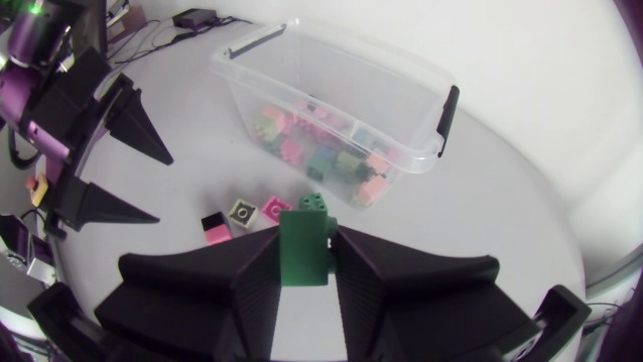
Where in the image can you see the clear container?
[332, 95]

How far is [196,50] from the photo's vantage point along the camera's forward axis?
0.575 metres

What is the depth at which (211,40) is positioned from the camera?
61.4 cm

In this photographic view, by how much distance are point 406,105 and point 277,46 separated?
0.226 metres

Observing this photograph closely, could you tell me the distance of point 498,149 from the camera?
43.7 cm

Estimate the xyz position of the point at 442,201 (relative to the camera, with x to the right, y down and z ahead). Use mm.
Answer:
(208, 36, 353)

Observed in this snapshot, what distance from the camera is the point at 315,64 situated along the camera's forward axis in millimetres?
359

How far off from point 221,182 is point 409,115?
1.033 ft

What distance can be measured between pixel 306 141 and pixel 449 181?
279 millimetres

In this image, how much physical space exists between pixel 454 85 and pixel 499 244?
0.973 ft

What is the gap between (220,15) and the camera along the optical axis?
29.48 inches

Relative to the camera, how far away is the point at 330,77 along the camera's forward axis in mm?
364

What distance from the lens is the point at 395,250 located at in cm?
6.5

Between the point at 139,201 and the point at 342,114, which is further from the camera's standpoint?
the point at 139,201

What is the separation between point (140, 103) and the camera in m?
0.151

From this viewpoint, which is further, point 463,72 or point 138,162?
point 463,72

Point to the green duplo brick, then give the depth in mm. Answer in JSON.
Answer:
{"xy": [304, 250], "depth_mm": 89}

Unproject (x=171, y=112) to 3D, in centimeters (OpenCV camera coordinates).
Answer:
(-33.7, -15.1, 42.1)

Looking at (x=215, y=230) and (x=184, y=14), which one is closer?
(x=215, y=230)
